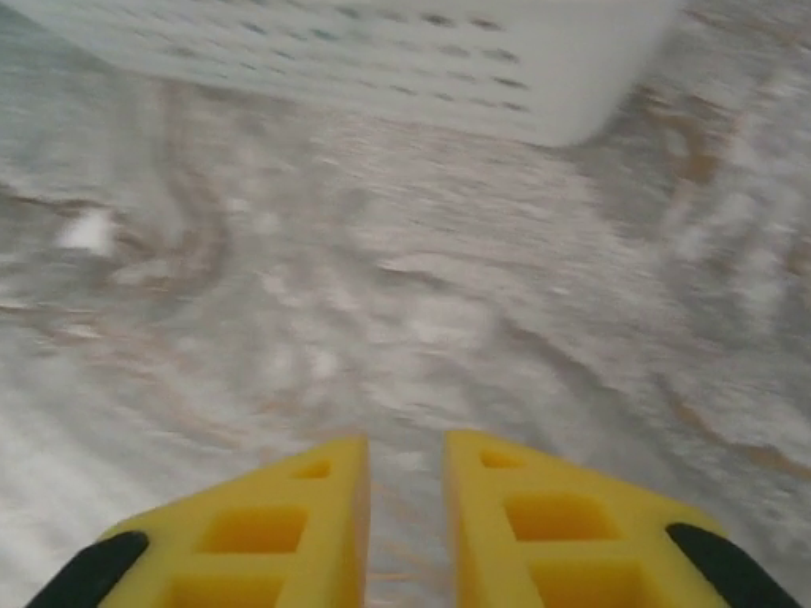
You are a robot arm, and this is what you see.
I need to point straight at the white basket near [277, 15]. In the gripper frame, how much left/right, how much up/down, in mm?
The alignment correction needed for the white basket near [277, 15] in the gripper's frame is 28 mm to the left and 56 mm up.
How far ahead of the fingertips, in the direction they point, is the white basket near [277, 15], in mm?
The gripper's remaining advance to be level with the white basket near [277, 15] is 76 mm.
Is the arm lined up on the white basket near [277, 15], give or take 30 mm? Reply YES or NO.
NO
